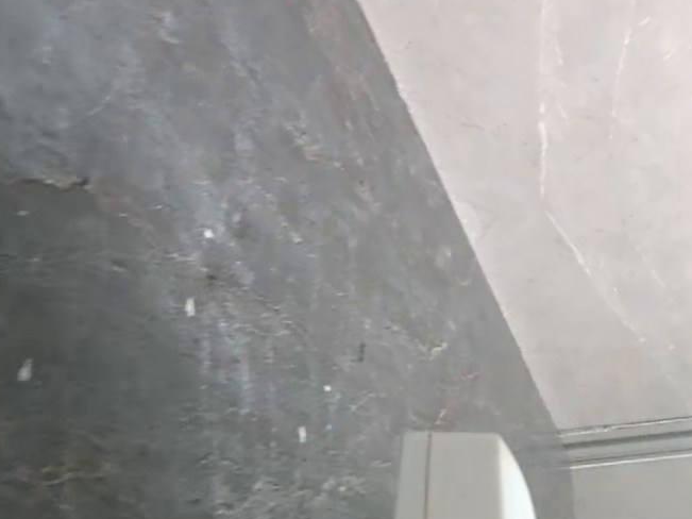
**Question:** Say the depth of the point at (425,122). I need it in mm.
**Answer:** It's about 491 mm away.

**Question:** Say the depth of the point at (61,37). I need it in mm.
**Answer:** It's about 191 mm away.

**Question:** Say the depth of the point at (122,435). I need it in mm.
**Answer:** It's about 190 mm away.

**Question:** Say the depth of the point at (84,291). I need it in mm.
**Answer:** It's about 186 mm away.

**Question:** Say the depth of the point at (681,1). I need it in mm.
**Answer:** It's about 392 mm away.

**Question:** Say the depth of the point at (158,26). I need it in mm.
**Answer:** It's about 228 mm away.

